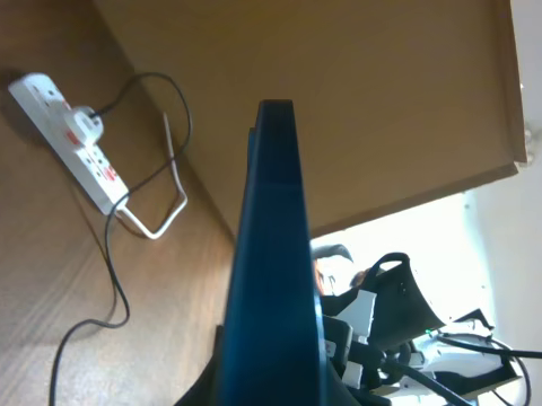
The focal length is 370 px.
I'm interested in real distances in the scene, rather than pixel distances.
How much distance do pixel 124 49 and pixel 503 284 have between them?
3797mm

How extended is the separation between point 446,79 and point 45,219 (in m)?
0.83

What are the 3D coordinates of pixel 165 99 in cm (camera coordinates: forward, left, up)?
(87.1, 24.9, 24.4)

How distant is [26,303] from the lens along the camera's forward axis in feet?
1.22

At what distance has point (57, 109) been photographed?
1.615ft

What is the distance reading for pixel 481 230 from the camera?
315.3cm

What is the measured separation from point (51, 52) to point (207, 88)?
344 mm

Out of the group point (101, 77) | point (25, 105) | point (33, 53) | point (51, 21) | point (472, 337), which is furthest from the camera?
point (101, 77)

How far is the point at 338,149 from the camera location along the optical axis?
0.92 m

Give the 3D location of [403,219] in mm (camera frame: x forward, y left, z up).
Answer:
(3139, -1148, -141)

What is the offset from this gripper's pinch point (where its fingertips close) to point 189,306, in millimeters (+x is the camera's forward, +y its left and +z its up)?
(577, 150, -155)

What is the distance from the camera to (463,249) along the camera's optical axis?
3.25m

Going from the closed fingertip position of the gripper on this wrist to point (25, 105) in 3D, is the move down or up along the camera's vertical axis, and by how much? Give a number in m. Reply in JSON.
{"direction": "up", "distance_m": 0.158}

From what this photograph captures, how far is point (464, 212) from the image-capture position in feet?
10.11

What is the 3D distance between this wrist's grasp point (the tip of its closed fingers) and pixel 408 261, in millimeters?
224

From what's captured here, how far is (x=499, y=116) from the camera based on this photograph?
86.9cm

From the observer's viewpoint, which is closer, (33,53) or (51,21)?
(33,53)

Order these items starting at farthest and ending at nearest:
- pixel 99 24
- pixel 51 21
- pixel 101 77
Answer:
1. pixel 99 24
2. pixel 101 77
3. pixel 51 21

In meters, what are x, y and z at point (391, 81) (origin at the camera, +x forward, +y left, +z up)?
(0.834, -0.277, 0.279)

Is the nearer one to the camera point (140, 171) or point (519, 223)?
point (140, 171)

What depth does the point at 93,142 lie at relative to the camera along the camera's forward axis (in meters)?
0.50

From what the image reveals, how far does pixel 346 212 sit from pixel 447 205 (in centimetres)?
242.0

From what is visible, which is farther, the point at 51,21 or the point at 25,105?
the point at 51,21

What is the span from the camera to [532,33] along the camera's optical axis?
240.7 cm

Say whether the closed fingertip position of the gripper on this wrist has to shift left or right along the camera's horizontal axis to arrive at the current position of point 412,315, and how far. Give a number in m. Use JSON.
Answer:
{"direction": "right", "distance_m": 0.103}

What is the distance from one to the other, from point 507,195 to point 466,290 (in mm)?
1019

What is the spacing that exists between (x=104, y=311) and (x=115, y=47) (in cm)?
57.8
